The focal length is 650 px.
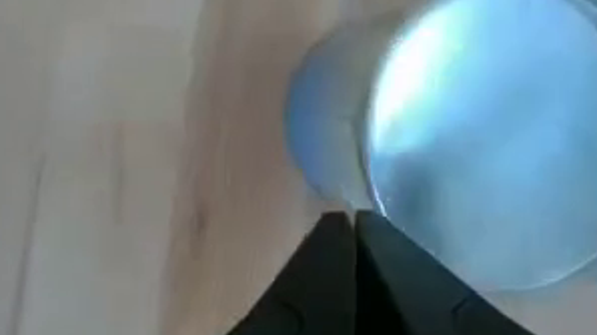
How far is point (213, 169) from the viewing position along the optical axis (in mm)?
214

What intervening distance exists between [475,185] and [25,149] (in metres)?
0.137

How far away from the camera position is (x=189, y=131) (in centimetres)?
21.1

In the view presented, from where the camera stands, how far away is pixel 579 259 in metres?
0.151

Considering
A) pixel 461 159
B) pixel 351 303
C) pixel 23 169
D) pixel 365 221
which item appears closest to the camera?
pixel 351 303

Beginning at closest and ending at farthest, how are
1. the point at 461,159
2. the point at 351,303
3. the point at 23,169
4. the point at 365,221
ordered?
the point at 351,303
the point at 365,221
the point at 461,159
the point at 23,169

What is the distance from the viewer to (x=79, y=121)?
203 millimetres

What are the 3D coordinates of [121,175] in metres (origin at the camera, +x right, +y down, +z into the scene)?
(-0.057, 0.002, 0.208)

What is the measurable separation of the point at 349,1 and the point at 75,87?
3.69 inches

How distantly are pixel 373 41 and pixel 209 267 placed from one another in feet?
0.300

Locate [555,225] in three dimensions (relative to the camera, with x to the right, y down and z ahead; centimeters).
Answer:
(5.8, 1.3, 15.0)

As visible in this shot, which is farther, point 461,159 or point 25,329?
point 25,329

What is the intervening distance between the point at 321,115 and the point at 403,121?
0.228 feet

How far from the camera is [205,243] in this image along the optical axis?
0.216 m

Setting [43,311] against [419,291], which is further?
[43,311]

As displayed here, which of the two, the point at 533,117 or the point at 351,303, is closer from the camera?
the point at 351,303

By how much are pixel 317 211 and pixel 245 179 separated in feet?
0.089

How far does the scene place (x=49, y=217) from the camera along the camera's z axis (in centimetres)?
20.5

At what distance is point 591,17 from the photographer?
0.145 meters

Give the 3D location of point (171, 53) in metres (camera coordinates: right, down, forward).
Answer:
(-0.041, -0.037, 0.206)

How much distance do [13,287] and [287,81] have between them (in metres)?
0.110

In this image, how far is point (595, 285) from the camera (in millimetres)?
249

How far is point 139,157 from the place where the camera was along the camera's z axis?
208mm
